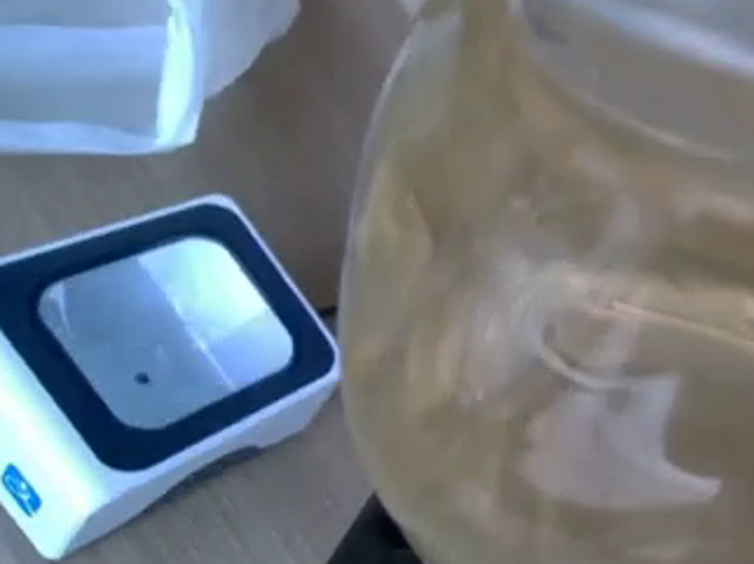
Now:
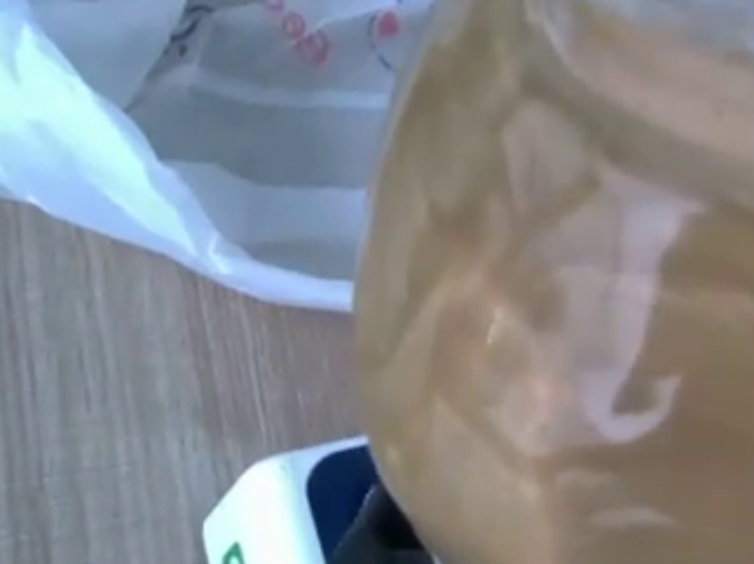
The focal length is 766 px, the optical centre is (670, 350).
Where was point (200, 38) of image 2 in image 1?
out of view
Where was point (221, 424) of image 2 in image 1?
out of view
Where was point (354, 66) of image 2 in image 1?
out of view
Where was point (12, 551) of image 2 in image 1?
out of view
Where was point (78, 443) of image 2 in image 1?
out of view
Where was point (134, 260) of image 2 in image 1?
out of view
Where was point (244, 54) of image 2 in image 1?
out of view
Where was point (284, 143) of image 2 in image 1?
out of view
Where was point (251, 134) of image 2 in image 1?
out of view
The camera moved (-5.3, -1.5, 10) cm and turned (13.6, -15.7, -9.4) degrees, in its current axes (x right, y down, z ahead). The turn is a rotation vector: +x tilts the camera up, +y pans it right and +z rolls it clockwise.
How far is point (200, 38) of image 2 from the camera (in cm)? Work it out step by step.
Match in image 1: out of view, so can't triangulate
Depth ~ 30.4 cm
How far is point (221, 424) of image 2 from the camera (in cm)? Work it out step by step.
Match in image 1: out of view, so can't triangulate
Depth ~ 25.1 cm
